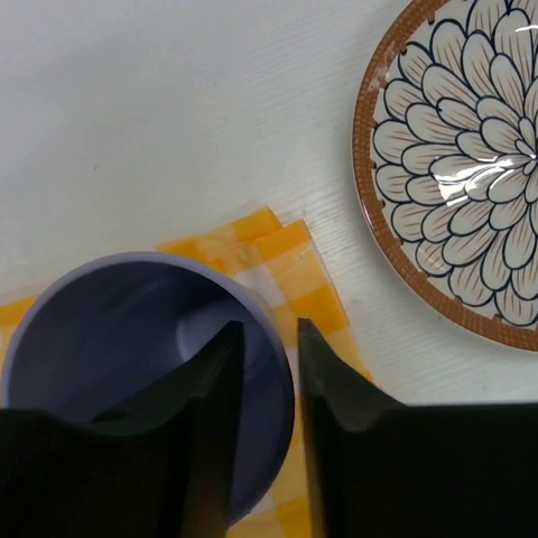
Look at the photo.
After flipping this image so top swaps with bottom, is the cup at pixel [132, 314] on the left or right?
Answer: left
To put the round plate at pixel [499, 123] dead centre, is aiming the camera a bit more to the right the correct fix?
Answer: yes
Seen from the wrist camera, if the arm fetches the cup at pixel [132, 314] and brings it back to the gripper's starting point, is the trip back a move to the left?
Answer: no
